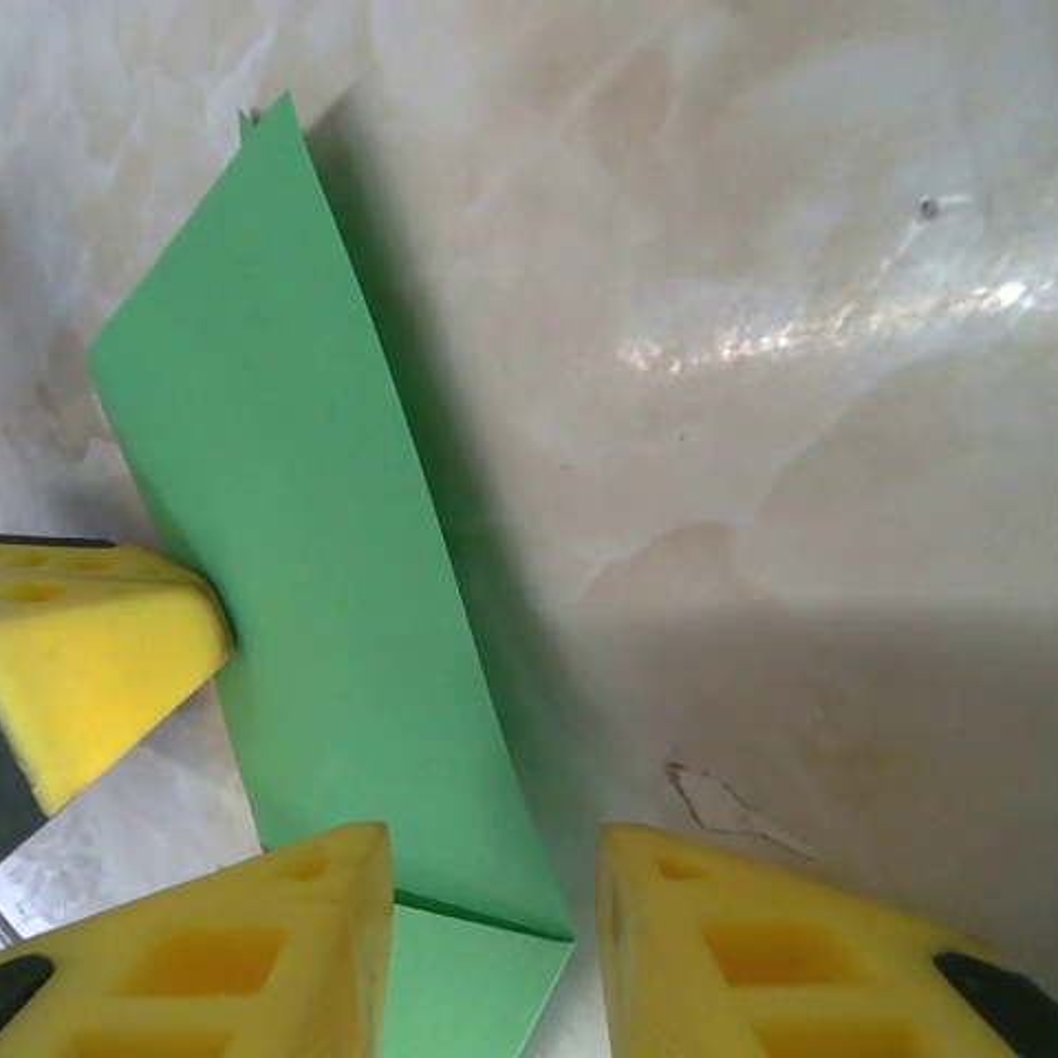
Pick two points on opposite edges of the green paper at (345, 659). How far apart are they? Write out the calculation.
Physical size ≈ 12.1 cm
Edges: (186, 224), (471, 1000)
Size in the image = √((471 − 186)² + (1000 − 224)²) = 827 px
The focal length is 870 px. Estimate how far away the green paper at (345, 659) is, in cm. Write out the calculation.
Depth = focal length × physical size / size in the image = 870 × 12.1 / 827 = 12.7 cm
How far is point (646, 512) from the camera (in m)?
0.085
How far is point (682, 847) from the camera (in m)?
0.083
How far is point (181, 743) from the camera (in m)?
0.204
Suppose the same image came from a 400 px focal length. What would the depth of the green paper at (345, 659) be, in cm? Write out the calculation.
Depth = focal length × physical size / size in the image = 400 × 12.1 / 827 = 5.9 cm
